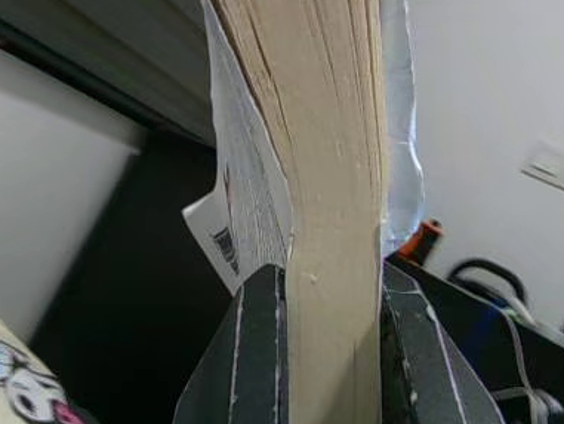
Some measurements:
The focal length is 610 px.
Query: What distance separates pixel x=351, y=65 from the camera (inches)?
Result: ~3.8 inches.
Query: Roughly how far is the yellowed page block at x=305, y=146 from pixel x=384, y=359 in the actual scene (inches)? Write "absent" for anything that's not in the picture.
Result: ~1.4 inches.
